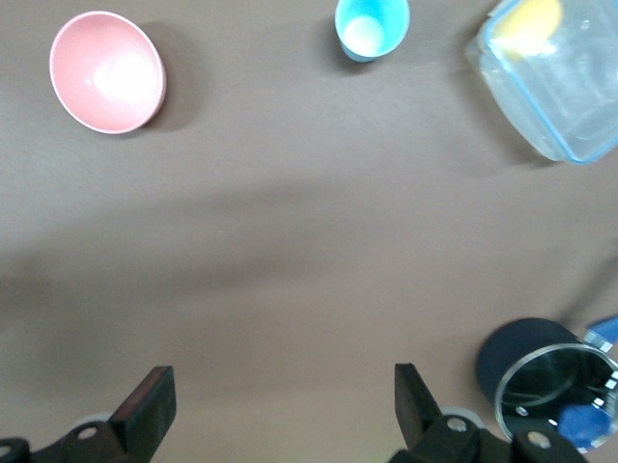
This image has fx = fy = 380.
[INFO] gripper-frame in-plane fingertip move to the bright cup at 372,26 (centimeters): right by 8.9, up by 28.0
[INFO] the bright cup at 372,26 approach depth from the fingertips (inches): 13.0
